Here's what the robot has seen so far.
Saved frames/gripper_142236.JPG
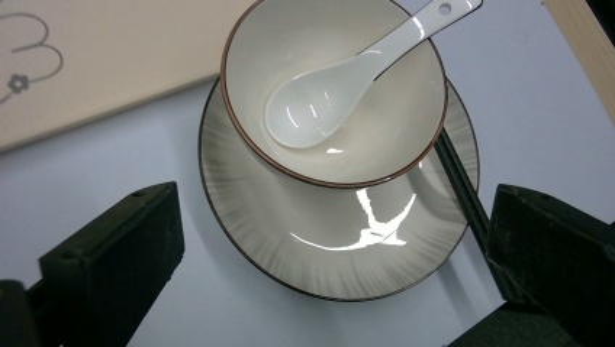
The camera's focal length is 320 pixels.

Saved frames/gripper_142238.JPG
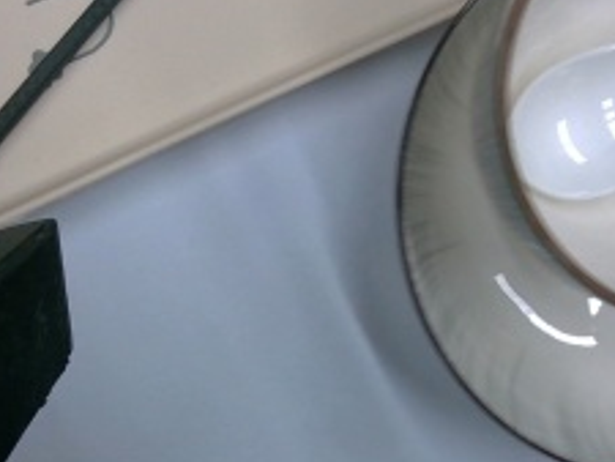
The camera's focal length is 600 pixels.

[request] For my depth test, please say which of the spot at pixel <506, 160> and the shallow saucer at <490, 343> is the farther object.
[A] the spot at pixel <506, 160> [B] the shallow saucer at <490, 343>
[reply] B
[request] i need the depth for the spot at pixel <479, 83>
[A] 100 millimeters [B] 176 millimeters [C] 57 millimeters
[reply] B
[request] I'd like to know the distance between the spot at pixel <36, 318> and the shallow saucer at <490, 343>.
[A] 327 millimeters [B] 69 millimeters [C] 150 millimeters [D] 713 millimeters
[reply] C
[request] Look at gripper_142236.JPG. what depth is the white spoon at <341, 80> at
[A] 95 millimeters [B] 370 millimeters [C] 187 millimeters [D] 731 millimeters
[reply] C
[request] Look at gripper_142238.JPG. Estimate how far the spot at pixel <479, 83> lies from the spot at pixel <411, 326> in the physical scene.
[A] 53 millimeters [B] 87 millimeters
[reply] B
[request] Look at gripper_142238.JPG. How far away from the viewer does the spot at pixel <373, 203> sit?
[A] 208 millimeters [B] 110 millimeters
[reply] A
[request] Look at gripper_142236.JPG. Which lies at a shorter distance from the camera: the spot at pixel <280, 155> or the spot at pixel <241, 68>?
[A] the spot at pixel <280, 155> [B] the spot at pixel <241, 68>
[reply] B
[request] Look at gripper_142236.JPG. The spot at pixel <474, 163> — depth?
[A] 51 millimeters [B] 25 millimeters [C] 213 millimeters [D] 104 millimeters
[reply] C
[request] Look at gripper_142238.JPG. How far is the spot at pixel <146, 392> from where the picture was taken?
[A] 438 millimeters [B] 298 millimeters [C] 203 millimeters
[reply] C
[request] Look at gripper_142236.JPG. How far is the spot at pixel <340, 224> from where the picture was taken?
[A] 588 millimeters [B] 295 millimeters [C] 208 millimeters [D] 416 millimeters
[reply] C
